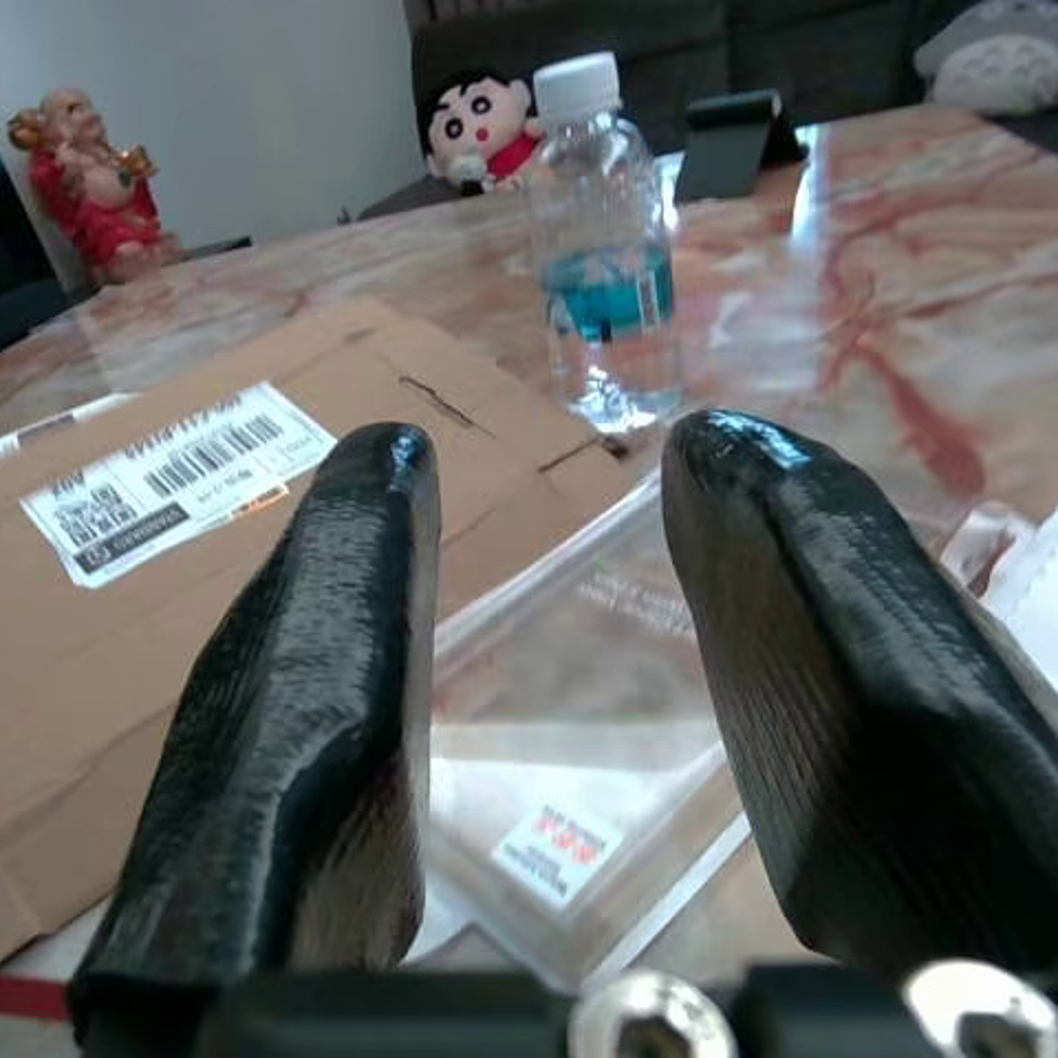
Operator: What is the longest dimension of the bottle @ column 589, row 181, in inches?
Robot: ~5.3 in
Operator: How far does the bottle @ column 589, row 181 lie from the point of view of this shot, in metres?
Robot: ~0.315 m
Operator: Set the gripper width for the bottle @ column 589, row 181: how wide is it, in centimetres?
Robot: ~5.0 cm
